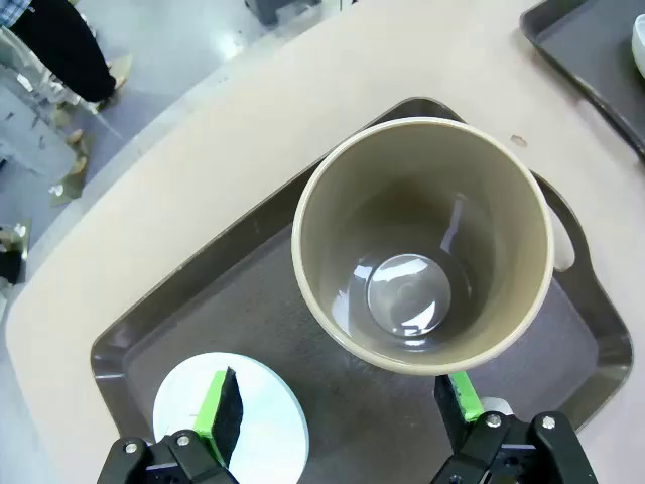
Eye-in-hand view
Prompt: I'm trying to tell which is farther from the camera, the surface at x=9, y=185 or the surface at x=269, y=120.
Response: The surface at x=9, y=185

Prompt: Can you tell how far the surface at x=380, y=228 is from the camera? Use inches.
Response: About 7.4 in

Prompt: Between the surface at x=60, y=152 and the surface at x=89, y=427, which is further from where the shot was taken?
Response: The surface at x=60, y=152

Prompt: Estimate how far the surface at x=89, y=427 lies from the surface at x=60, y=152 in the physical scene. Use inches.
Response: About 63.9 in

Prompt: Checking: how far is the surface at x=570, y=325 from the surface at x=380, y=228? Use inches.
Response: About 7.3 in

